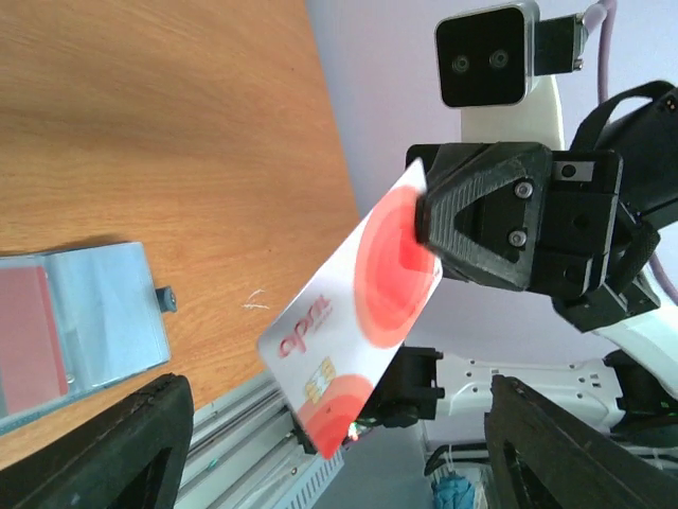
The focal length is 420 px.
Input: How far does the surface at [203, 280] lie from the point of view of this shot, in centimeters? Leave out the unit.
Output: 40.8
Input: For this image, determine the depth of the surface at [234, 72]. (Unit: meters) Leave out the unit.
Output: 0.534
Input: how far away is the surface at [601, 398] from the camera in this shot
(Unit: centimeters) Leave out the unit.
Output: 43.3
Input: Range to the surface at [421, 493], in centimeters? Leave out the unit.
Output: 75.2
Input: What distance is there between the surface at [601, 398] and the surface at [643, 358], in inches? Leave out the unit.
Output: 4.1
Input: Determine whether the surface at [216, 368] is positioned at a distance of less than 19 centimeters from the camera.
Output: no
